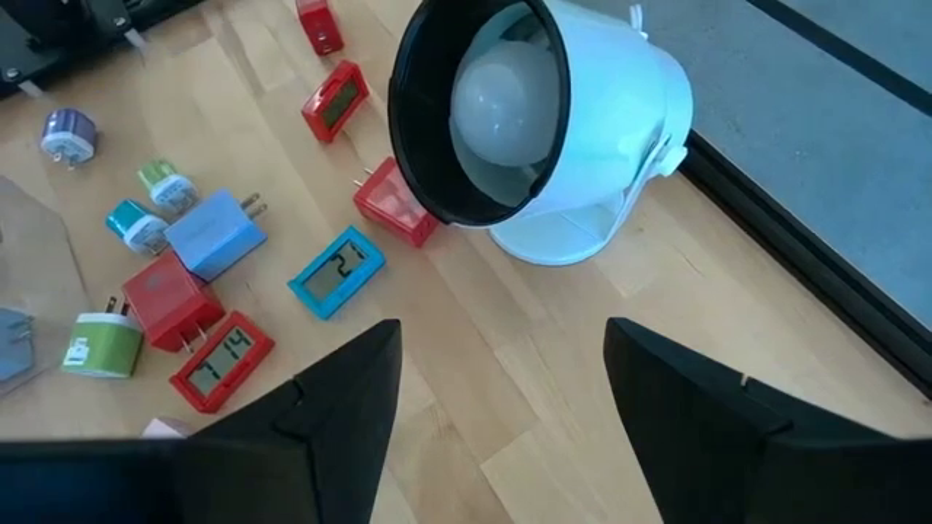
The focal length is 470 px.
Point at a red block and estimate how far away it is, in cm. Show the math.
Position in the image: (176, 306)
Edges: (144, 269), (196, 336)
Span in the image = √((196 - 144)² + (336 - 269)²) = 85 px
Physical span ≈ 6.2 cm
Distance = focal length × physical span / span in the image = 470 × 6.2 / 85 = 34.3 cm
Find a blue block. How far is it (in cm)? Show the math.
Position in the image: (211, 237)
Edges: (182, 259), (243, 213)
Span in the image = √((243 - 182)² + (259 - 213)²) = 76 px
Physical span ≈ 5.4 cm
Distance = focal length × physical span / span in the image = 470 × 5.4 / 76 = 33.4 cm
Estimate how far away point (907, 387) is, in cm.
28.0
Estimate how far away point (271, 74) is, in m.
0.442
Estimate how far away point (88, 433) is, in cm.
32.2
